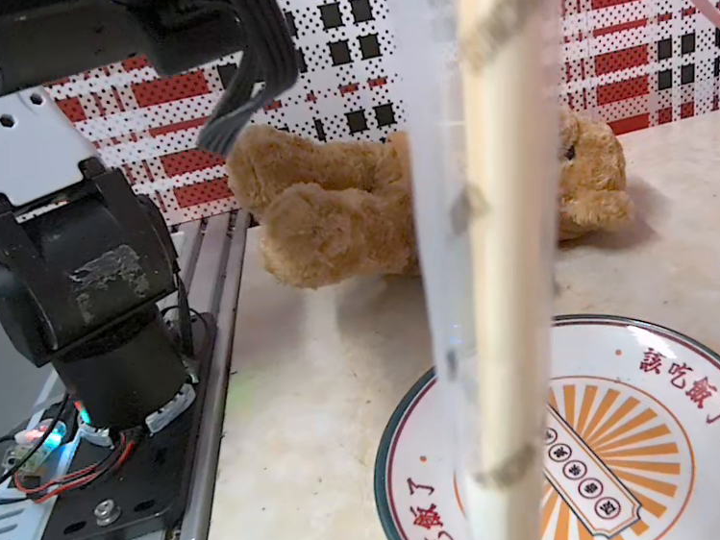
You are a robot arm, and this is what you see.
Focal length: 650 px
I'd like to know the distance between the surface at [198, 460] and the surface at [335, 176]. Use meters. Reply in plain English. Looks like 0.21 meters.
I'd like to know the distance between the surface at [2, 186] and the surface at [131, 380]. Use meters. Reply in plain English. Looks like 0.12 meters.
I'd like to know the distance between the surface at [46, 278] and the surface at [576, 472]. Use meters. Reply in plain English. Looks like 0.29 meters.
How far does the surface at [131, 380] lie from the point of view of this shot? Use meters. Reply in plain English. 0.42 meters, roughly.
